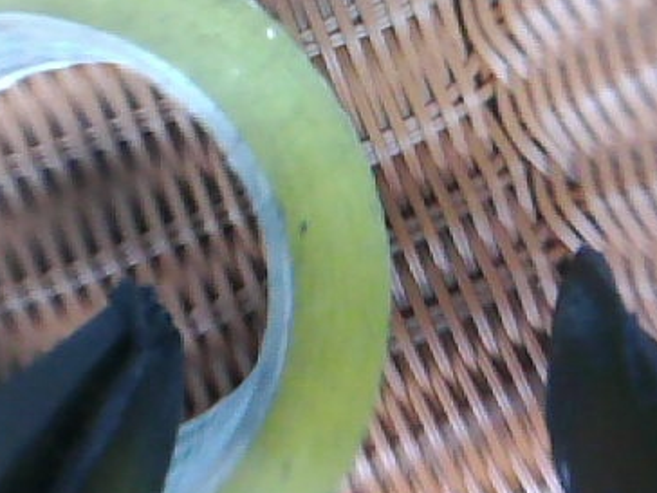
Query: Which is farther from the spot the photo was taken from, point (325, 474) or the tape located at (74, 235)?
Result: the tape located at (74, 235)
Query: Which is farther from the spot the photo was taken from, point (365, 365) or point (118, 74)?
Result: point (118, 74)
Query: Which is farther from the spot the photo was taken from, point (542, 38) or point (439, 474)?
Result: point (439, 474)
Query: Which is farther from the spot the photo was taken from, point (363, 168) or point (87, 129)?
Result: point (87, 129)
Query: Let me check the distance from the tape located at (74, 235) to point (439, 474).
Result: 0.090 m
